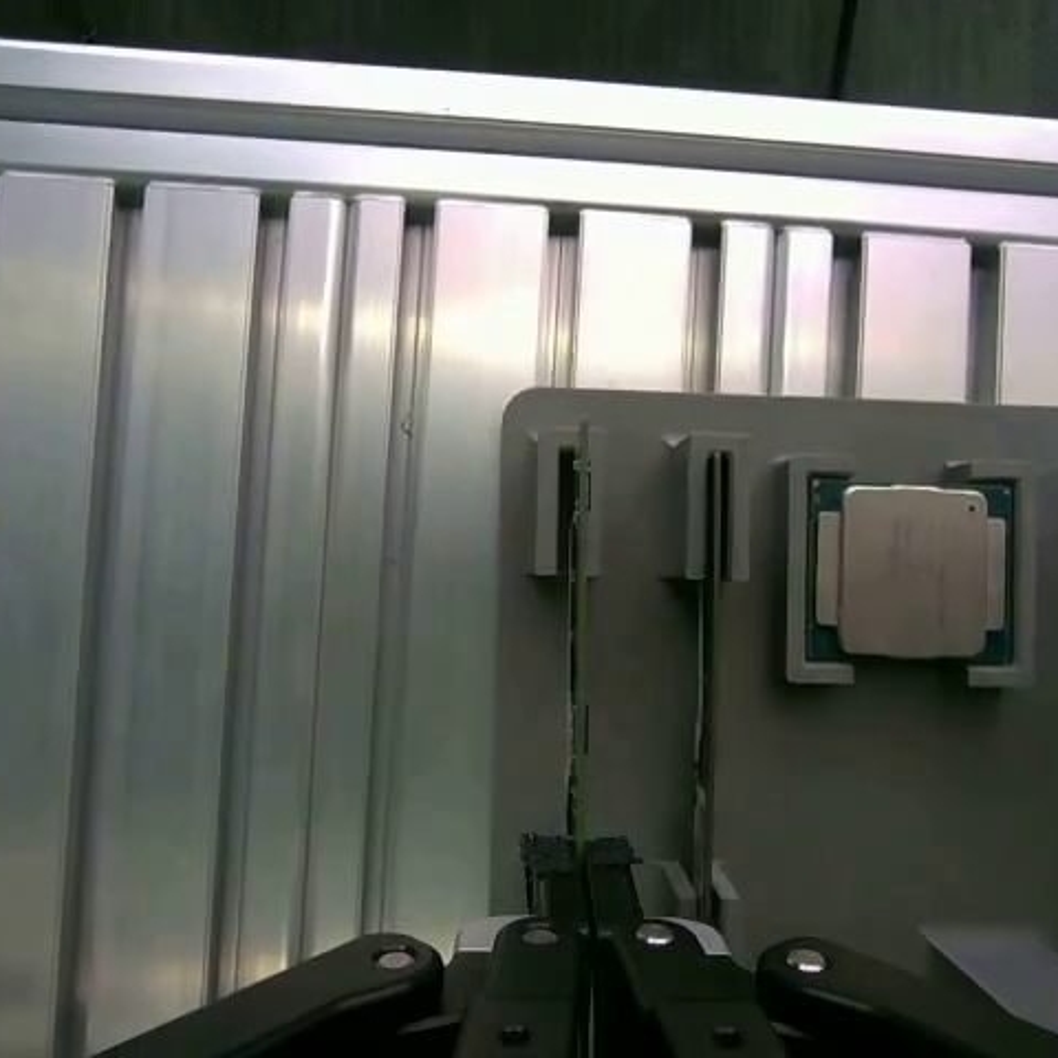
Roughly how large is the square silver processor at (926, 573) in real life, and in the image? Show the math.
Real span ≈ 4.4 cm
Edge pixels: (818, 573), (990, 573)
Span in pixels = 990 − 818 = 172 px
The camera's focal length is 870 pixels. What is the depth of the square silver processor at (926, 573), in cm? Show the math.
Distance = focal length × real span ÷ span in pixels = 870 × 4.4 ÷ 172 = 22.3 cm
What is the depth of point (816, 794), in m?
0.227
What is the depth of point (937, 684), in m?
0.229
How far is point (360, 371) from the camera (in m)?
0.237
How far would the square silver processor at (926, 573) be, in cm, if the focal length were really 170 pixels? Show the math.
Distance = focal length × real span ÷ span in pixels = 170 × 4.4 ÷ 172 = 4.3 cm
